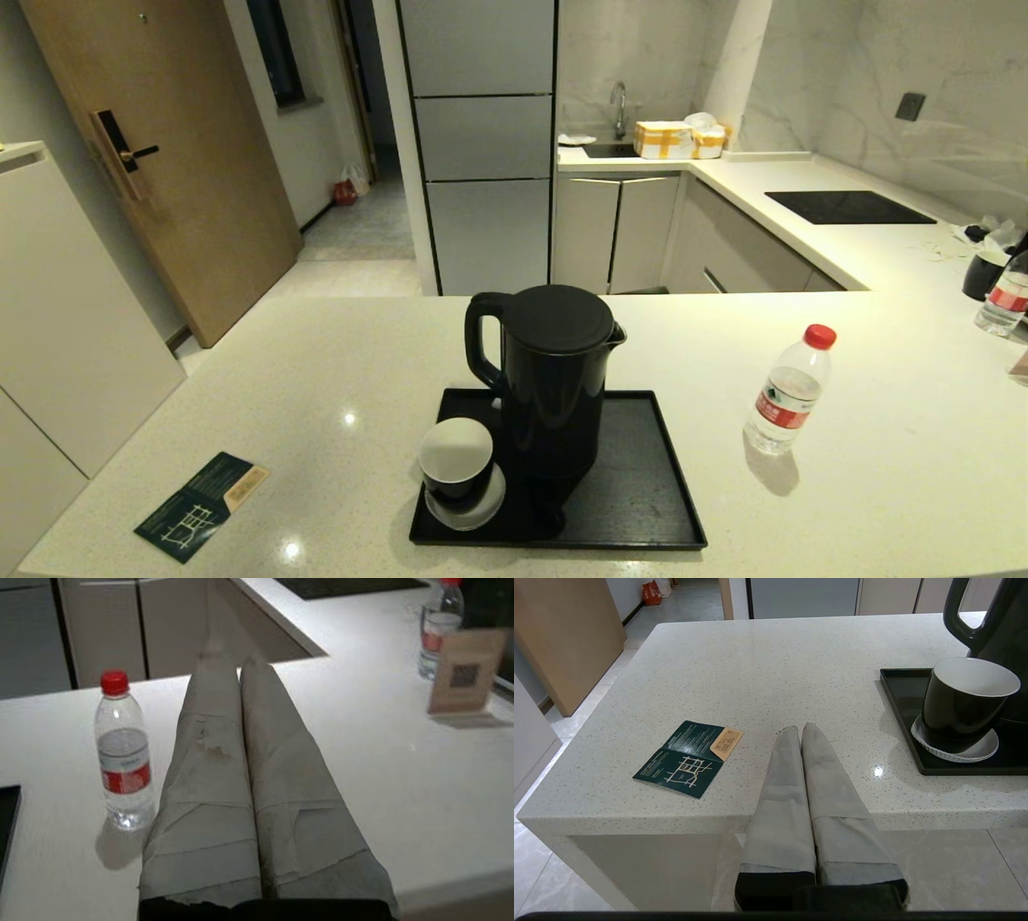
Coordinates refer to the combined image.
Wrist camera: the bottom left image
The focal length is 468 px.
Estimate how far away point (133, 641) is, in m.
2.101
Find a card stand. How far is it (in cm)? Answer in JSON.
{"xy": [462, 672], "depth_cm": 79.5}
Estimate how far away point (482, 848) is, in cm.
56.7
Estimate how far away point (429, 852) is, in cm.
56.3
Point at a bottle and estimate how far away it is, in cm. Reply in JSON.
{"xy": [123, 753], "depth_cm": 55.9}
